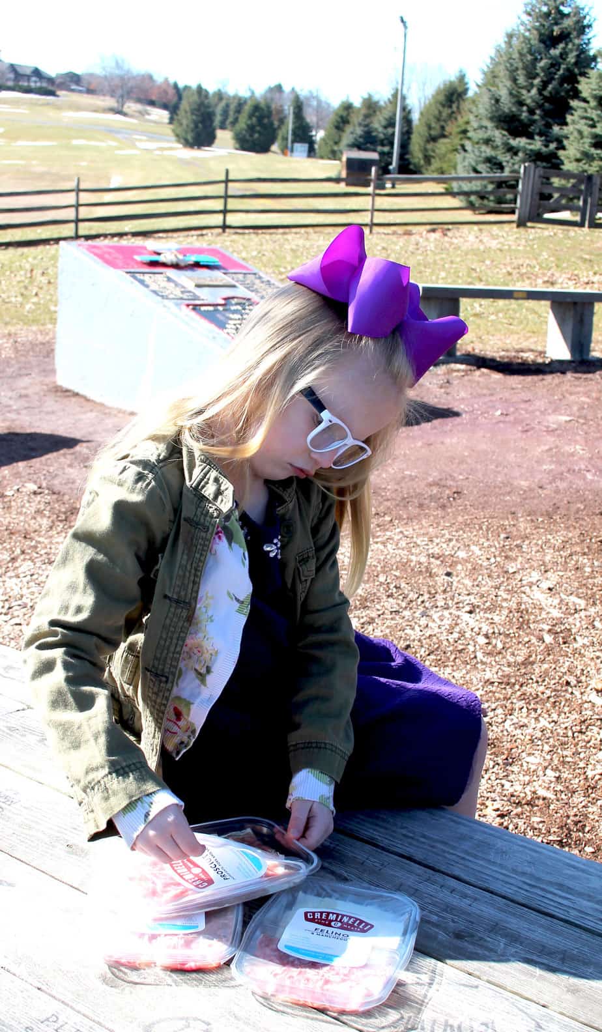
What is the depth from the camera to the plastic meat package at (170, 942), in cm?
136.2
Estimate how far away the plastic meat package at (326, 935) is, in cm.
137.9
